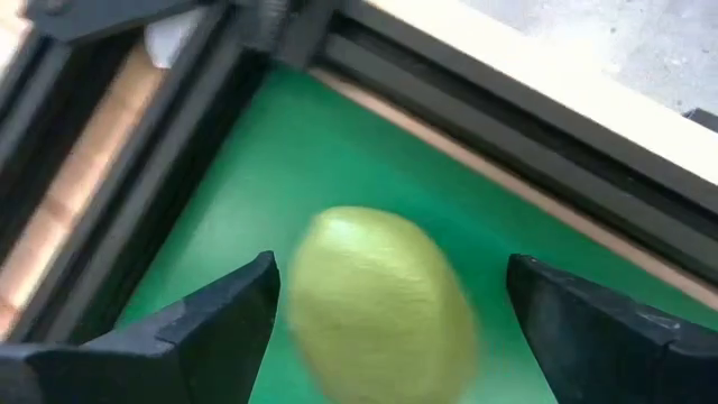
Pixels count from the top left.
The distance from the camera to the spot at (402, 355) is 8.6 centimetres.
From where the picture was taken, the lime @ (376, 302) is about 8.7 centimetres away.
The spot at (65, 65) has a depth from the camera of 13.0 centimetres.
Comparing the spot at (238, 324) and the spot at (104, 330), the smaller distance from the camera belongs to the spot at (238, 324).
